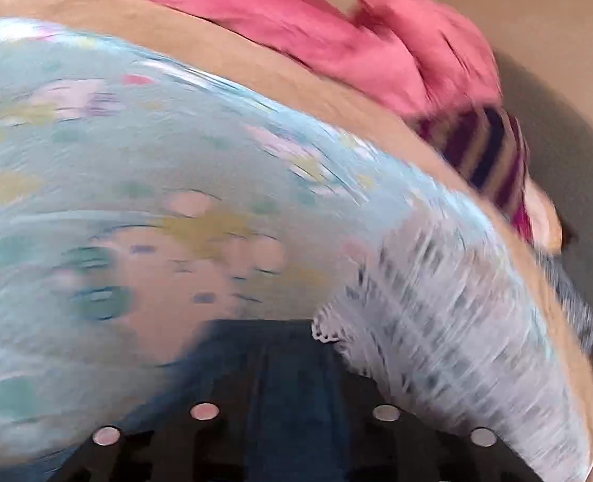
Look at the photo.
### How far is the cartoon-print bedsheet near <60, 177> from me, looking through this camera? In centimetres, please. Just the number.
15.7

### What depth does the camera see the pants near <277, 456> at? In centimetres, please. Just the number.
10.8

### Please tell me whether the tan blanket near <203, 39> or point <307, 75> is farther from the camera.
point <307, 75>

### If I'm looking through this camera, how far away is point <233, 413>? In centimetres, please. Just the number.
7.0

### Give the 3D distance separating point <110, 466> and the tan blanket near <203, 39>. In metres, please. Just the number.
0.573

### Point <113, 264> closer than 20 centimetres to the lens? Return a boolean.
true

